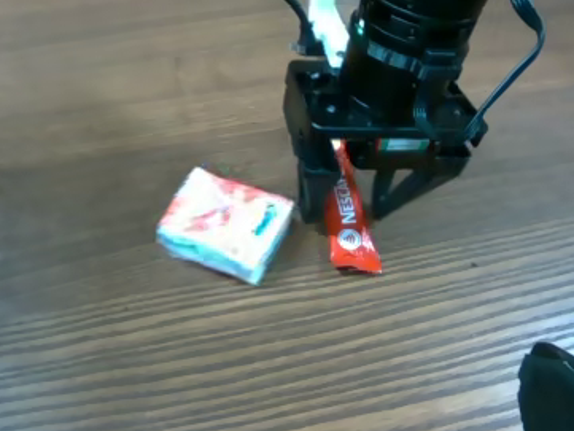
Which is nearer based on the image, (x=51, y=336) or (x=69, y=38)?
(x=51, y=336)

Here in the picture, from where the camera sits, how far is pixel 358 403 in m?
0.29

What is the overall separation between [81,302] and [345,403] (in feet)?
0.54

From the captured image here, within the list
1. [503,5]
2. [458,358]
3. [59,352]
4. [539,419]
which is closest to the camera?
[539,419]

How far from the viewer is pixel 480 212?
0.38 meters

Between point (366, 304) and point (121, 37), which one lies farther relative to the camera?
point (121, 37)

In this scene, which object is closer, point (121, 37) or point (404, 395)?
point (404, 395)

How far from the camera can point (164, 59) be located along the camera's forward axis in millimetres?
436

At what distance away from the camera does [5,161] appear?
1.169ft

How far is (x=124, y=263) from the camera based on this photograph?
323 mm

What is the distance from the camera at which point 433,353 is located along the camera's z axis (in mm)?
313

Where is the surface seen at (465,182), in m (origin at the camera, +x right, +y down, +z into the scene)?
(0.132, -0.025, 0.394)

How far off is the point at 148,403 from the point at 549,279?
0.27 metres

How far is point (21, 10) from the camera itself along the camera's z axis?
456 millimetres

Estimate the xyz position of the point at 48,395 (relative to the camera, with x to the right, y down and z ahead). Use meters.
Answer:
(-0.129, 0.097, 0.274)

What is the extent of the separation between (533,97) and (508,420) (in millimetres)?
287

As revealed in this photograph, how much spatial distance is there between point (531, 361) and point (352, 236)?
0.799 feet

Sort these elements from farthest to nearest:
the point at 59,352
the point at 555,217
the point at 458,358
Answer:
the point at 555,217 > the point at 458,358 > the point at 59,352

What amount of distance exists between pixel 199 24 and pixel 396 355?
0.34 m

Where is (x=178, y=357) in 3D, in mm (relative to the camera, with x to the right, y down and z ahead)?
(-62, 80, 294)

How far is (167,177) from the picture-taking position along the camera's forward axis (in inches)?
14.38

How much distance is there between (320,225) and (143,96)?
0.593 feet

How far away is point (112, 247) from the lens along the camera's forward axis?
12.93 inches
